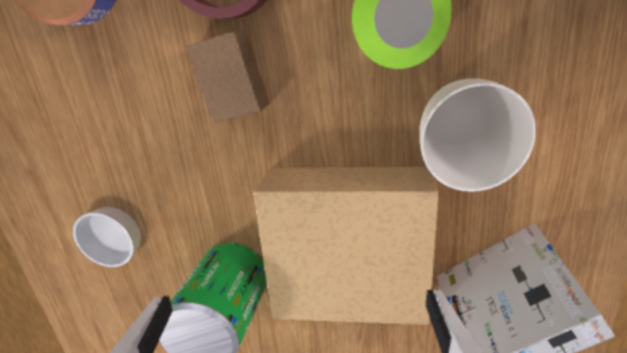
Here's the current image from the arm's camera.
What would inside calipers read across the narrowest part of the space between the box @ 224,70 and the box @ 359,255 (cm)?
5.7 cm
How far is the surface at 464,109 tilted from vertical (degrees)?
90 deg
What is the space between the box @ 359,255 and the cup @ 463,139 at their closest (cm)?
1.3 cm
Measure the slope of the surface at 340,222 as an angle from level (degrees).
0 deg
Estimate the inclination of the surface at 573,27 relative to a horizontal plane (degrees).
0 deg
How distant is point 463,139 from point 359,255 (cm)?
13.6 cm
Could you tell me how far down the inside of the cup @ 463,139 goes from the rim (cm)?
7.8 cm
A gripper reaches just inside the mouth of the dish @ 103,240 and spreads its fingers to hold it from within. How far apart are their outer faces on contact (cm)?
6.0 cm
